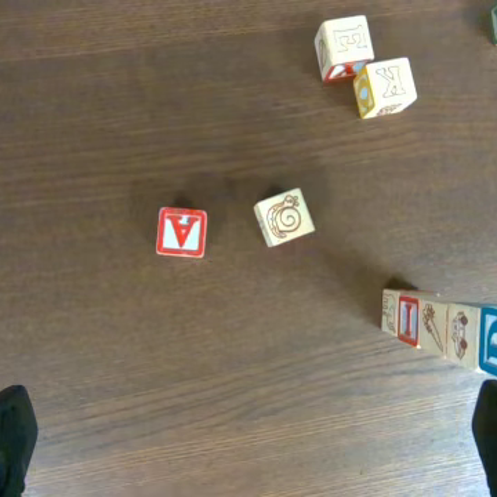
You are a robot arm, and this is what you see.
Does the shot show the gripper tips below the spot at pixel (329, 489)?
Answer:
no
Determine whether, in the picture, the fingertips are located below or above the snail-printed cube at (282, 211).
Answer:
below
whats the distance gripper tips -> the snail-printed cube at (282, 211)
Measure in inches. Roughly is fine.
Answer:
8 in
